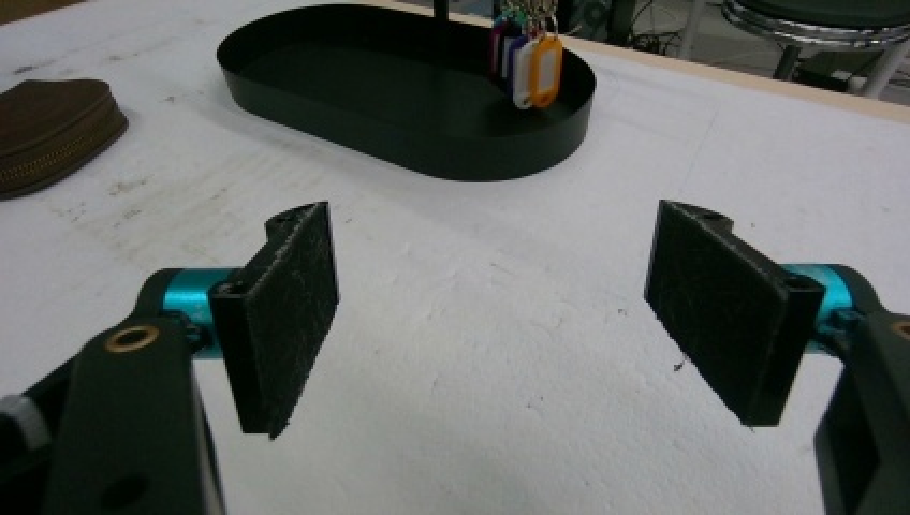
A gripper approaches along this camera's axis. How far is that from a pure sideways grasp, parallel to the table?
46 deg

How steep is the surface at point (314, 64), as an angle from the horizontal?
1 deg

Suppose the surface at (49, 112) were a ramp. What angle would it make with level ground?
1 deg

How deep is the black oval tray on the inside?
2.8 cm

